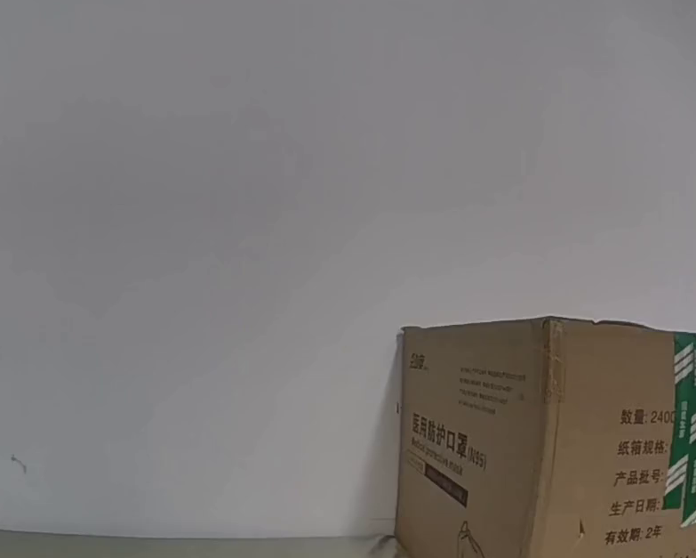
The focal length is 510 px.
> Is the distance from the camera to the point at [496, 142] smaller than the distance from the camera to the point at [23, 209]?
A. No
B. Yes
A
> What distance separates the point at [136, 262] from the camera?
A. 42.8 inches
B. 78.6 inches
A
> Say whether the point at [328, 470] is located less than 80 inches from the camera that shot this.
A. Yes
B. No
A
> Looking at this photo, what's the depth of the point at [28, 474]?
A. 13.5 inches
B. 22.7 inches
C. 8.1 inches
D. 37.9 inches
D
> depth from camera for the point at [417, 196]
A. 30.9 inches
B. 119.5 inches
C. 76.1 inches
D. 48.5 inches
D
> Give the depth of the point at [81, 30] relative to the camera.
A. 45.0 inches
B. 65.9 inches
A
